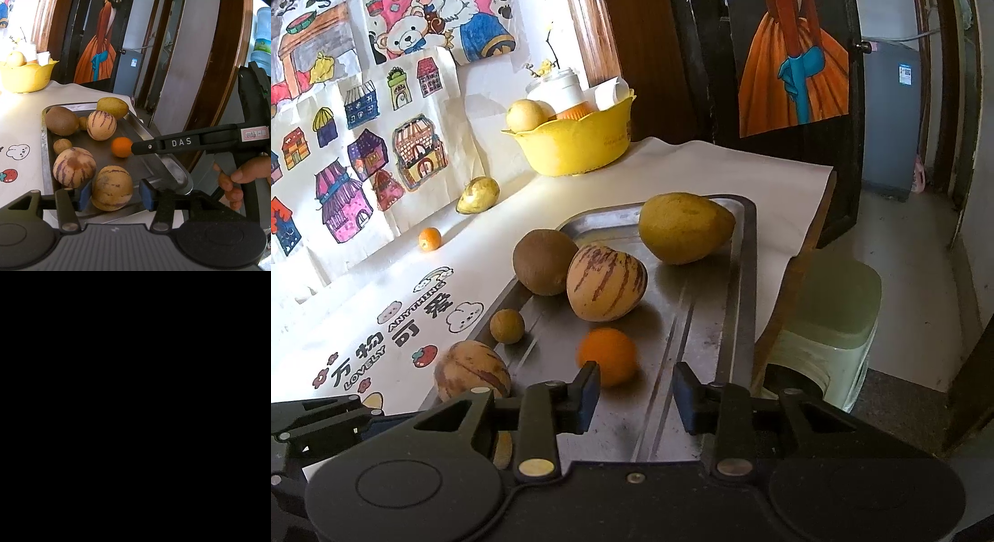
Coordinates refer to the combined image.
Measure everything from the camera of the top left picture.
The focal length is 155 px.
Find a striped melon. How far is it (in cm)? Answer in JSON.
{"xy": [112, 188], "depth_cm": 14.1}
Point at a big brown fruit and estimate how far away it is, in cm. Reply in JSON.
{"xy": [62, 123], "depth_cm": 24.7}
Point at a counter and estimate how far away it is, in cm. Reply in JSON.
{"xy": [9, 116], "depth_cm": 28.7}
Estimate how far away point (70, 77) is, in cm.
80.5
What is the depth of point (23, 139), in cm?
23.5
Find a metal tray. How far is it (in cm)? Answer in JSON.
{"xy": [172, 166], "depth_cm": 23.7}
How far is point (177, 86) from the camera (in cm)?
125.3
